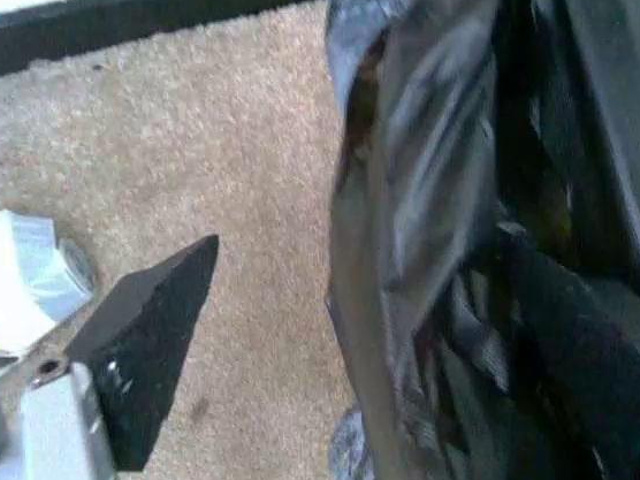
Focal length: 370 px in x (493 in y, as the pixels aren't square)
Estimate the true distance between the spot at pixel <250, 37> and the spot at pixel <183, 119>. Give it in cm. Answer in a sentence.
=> In the real scene, the spot at pixel <250, 37> and the spot at pixel <183, 119> are separated by 10.6 cm, point to point.
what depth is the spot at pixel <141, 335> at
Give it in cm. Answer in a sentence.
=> The range from the camera to the spot at pixel <141, 335> is 8.6 cm.
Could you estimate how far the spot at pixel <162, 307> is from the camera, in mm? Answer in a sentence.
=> The camera is separated from the spot at pixel <162, 307> by 95 mm.
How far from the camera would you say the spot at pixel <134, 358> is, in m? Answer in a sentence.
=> Looking through the camera, the spot at pixel <134, 358> is about 0.083 m away.
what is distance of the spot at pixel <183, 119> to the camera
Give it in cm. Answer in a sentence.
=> In camera coordinates, the spot at pixel <183, 119> has a depth of 40.8 cm.
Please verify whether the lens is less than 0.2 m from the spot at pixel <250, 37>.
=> No
